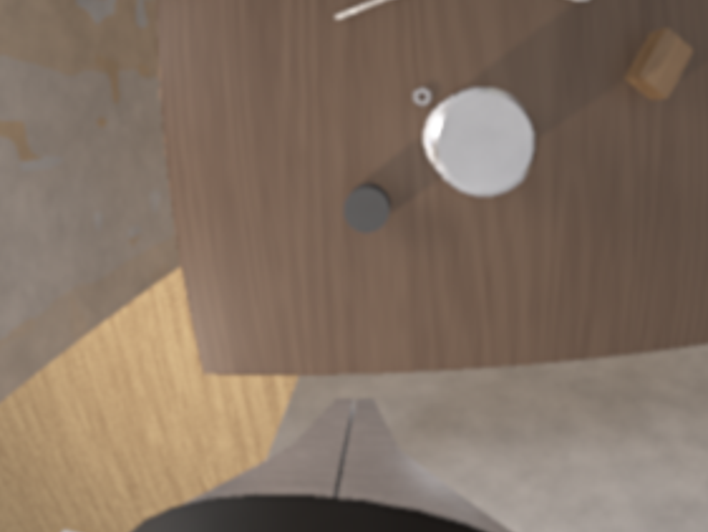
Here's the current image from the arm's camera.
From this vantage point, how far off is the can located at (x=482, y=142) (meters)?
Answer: About 0.306 m from the camera.
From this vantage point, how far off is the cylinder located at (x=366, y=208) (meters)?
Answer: About 0.403 m from the camera.
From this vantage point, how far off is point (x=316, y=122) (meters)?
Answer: About 0.420 m from the camera.
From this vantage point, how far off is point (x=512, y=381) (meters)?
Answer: About 0.878 m from the camera.
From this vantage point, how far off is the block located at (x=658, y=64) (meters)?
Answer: About 0.338 m from the camera.
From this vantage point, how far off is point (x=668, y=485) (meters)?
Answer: About 0.532 m from the camera.
